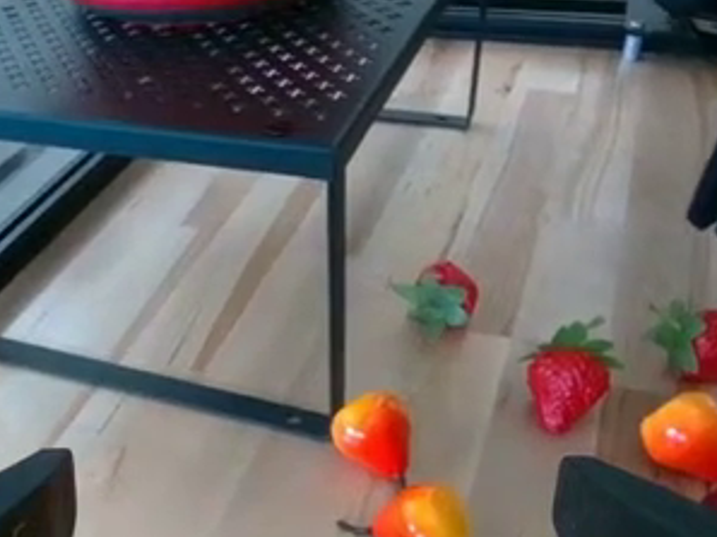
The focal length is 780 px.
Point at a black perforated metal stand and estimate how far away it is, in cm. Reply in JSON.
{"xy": [251, 95], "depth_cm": 28.7}
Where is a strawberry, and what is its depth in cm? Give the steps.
Location: (571, 360)
Edge pixels: (532, 393), (613, 356)
Span in pixels = sqrt((613 - 532)**2 + (393 - 356)**2) = 89 px
Physical span ~ 3.7 cm
Depth = focal length * physical span / span in pixels = 780 * 3.7 / 89 = 32.4 cm
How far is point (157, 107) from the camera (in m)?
0.288
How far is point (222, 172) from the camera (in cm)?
52.0
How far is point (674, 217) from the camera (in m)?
0.442
